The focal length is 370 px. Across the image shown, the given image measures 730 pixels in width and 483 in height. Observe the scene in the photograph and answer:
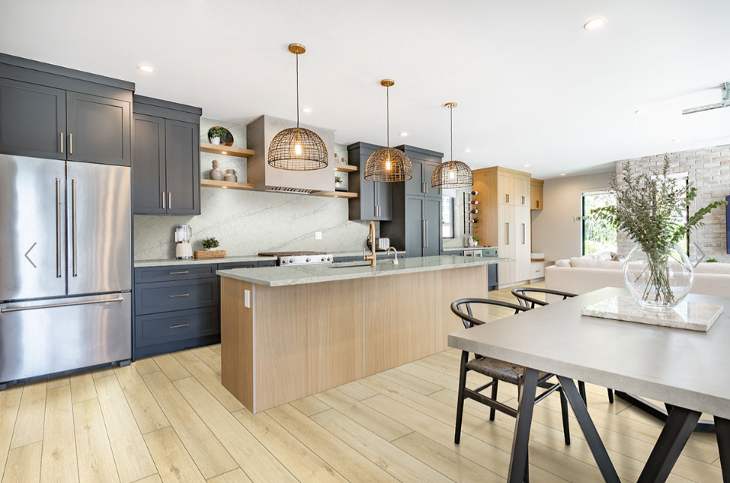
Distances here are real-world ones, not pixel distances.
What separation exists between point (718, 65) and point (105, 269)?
560 centimetres

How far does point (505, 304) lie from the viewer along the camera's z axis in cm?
222

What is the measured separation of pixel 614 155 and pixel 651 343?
270 inches

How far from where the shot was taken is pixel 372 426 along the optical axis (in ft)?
7.38

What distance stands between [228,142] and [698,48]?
4.52 m

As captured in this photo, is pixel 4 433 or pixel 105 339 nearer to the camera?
pixel 4 433

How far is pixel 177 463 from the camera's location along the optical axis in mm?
1898

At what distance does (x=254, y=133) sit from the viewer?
4672 millimetres

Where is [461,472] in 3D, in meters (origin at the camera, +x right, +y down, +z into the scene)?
(0.46, 1.11, 1.79)

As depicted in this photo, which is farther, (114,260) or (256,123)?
(256,123)

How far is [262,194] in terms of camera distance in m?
5.00

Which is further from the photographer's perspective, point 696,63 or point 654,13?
point 696,63

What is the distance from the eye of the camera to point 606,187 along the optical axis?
8.27m

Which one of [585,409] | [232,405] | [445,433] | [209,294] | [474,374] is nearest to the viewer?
[585,409]

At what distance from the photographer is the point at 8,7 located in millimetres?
2314

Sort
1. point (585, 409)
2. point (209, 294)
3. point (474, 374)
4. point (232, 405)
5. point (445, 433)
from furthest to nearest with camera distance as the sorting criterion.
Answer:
point (209, 294)
point (474, 374)
point (232, 405)
point (445, 433)
point (585, 409)

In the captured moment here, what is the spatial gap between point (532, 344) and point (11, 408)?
131 inches

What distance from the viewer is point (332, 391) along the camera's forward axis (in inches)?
108

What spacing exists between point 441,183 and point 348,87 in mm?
1361

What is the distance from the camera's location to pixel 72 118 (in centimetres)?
320

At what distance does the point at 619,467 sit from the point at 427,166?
5.03m

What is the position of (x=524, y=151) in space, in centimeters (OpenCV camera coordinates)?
(272, -153, 638)

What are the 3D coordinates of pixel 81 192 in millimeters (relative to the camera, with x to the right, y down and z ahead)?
(-2415, -419, 3193)
